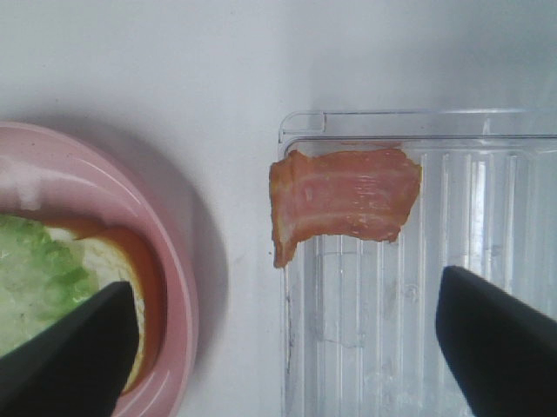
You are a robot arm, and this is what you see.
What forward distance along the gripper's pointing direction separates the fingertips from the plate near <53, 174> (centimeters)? 14.6cm.
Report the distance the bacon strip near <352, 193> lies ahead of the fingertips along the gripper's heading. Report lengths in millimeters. 116mm.
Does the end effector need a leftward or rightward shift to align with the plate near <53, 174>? Left.
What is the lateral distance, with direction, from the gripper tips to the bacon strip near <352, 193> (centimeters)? Right by 4.2cm.
